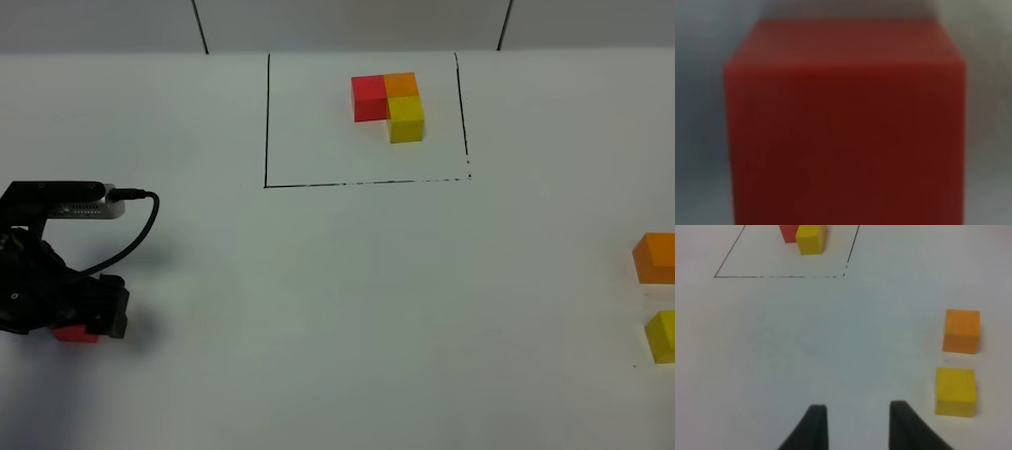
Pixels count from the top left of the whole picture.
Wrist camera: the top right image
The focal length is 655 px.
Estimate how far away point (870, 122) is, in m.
0.11
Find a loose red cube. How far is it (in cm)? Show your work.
Position in the image: (844, 150)
Opposite edges: (730, 154), (964, 142)
Size in pixels = sqrt((964 - 730)^2 + (154 - 142)^2) = 234 px
Actual size: about 4.0 cm
Distance = focal length * actual size / size in pixels = 655 * 4.0 / 234 = 11.2 cm
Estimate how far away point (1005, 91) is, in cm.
15.1
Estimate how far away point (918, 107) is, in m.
0.11
